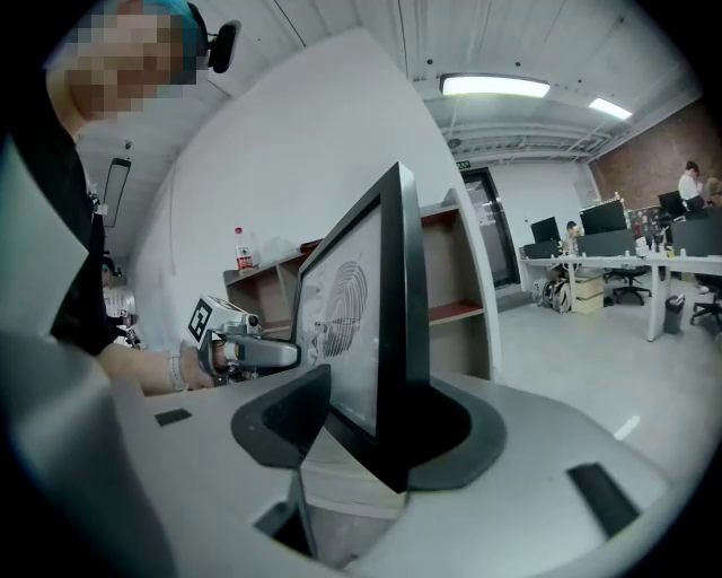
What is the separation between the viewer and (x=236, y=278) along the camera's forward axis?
1.902 ft

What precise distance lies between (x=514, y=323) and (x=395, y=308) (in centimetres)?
311.4

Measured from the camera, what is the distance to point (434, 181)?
521 millimetres

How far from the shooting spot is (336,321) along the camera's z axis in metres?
0.123

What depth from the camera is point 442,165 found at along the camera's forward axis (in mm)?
507

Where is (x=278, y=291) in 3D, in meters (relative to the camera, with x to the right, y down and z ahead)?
(-0.362, 0.026, 0.675)

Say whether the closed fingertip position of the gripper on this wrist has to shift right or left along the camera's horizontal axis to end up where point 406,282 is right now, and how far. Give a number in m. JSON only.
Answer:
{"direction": "right", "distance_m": 0.029}

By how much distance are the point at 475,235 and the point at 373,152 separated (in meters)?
0.479

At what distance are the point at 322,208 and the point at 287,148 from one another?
384 mm

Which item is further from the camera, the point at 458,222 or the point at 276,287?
the point at 276,287

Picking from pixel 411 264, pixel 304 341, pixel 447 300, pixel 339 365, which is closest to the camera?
pixel 411 264

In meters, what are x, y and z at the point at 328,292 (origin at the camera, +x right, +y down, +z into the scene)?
(-0.029, 0.006, 0.138)

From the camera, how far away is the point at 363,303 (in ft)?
0.349

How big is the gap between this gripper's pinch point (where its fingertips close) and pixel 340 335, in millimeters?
23

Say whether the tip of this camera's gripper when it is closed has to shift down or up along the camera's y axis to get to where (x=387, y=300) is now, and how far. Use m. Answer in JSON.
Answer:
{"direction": "up", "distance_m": 0.045}

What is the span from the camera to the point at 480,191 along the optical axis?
8.912 ft

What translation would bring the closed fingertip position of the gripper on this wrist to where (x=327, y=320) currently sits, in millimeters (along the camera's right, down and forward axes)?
(-22, -26, 26)

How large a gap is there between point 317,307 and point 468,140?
3.586 metres

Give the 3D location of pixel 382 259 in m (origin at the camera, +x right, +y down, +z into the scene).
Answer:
(0.011, -0.016, 0.099)

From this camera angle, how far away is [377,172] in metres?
0.554

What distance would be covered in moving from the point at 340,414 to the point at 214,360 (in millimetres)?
184

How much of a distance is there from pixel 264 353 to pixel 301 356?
4.9cm

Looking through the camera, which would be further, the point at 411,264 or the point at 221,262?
the point at 221,262

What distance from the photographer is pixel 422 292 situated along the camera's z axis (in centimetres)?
8.6

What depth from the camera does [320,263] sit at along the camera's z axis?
15.8 centimetres

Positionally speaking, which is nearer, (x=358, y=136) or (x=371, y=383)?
(x=371, y=383)

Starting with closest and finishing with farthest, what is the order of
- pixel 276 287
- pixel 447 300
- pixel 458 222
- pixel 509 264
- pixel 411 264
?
pixel 411 264, pixel 458 222, pixel 447 300, pixel 276 287, pixel 509 264
